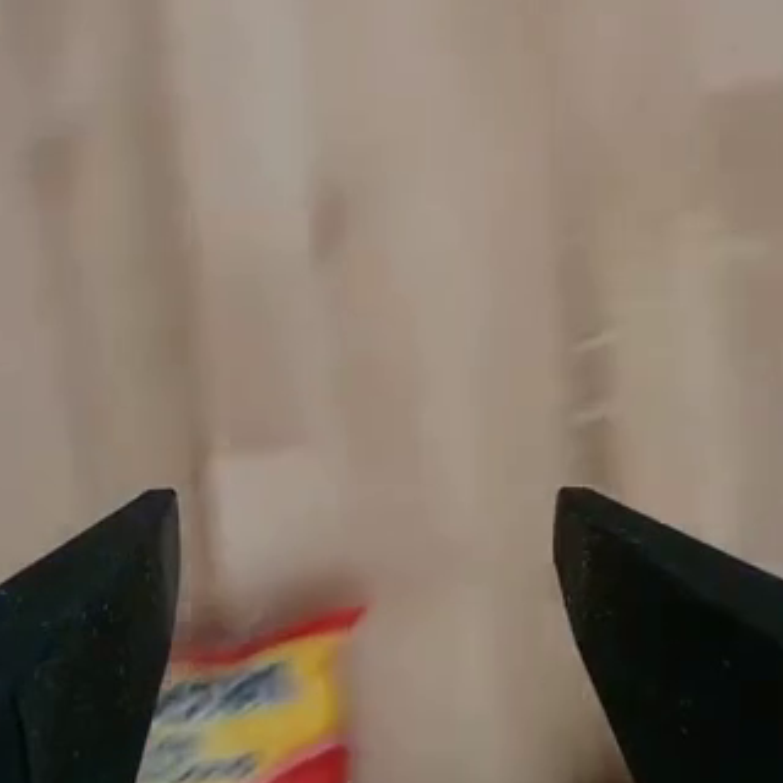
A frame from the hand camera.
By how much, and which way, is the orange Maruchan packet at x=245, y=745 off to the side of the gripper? About 2.9 centimetres left, I think.
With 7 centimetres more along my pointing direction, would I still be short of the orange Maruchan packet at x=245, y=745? Yep
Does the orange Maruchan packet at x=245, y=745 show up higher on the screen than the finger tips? Nope.
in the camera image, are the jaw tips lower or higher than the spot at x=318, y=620 The jaw tips are higher in the camera image.
